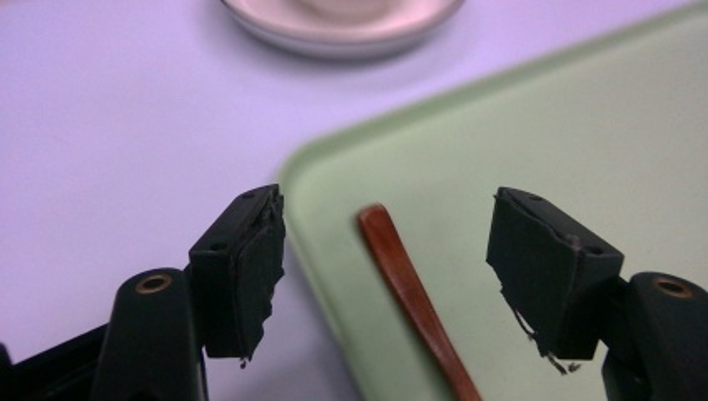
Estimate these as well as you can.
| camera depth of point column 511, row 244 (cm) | 9.2 |
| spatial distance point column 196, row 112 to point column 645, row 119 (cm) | 27.0 |
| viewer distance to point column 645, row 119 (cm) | 21.7 |
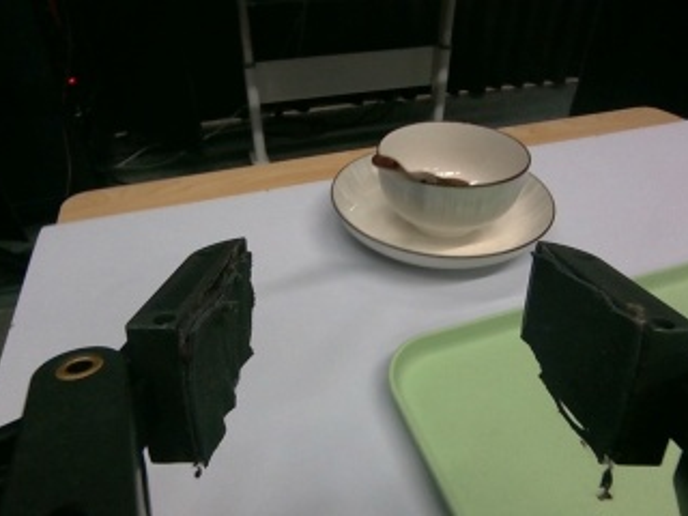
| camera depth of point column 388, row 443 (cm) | 24.2 |
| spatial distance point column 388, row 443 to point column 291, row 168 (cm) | 36.1 |
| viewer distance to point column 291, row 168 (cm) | 53.2 |
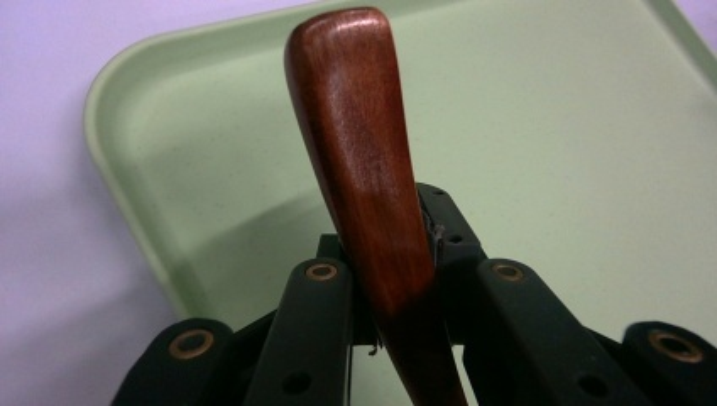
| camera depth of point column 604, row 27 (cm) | 24.7 |
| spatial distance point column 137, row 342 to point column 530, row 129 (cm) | 18.5 |
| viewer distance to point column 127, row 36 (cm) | 12.8 |
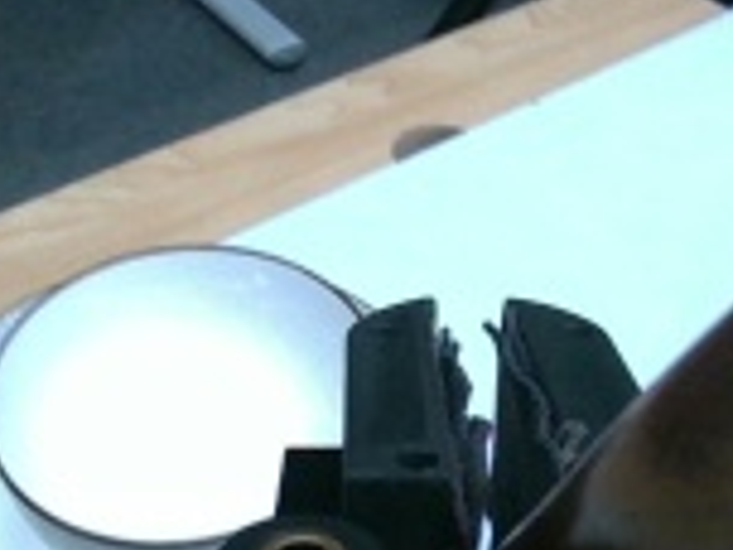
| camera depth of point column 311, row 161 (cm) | 53.3 |
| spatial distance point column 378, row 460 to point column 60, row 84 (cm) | 166.2 |
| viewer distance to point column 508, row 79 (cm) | 59.7 |
